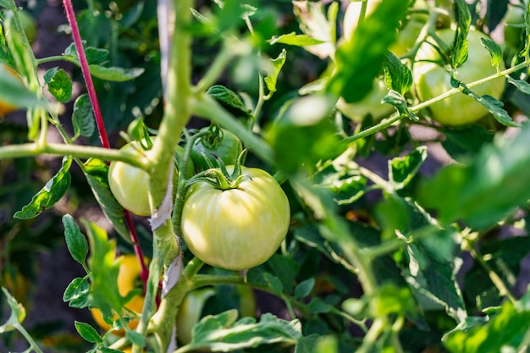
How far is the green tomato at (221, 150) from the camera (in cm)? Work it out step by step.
Edge pixels: (190, 154), (241, 144)
Real size ≈ 3.8 cm
Apparent size = √((241 - 190)² + (154 - 144)²) = 52 px
Focal length ≈ 580 px
Distance = focal length · real size / apparent size = 580 · 3.8 / 52 = 42.4 cm
